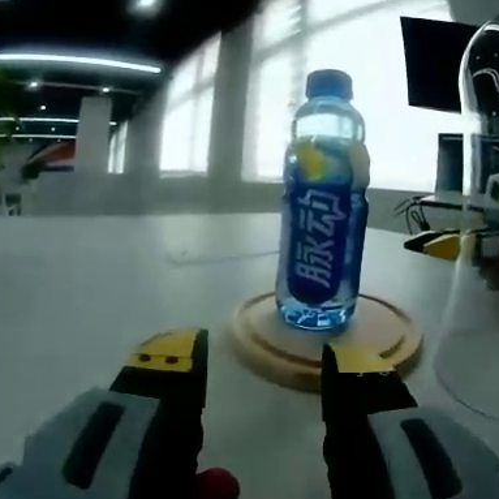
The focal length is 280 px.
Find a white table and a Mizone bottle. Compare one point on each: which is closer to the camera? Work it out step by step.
White table: at (41, 293), depth ≈ 24.2 cm
Mizone bottle: at (322, 209), depth ≈ 19.3 cm
Comparison: 19.3 < 24.2
Closer to the camera: Mizone bottle
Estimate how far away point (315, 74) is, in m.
0.201
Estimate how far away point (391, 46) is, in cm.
122.1
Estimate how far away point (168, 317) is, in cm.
25.3
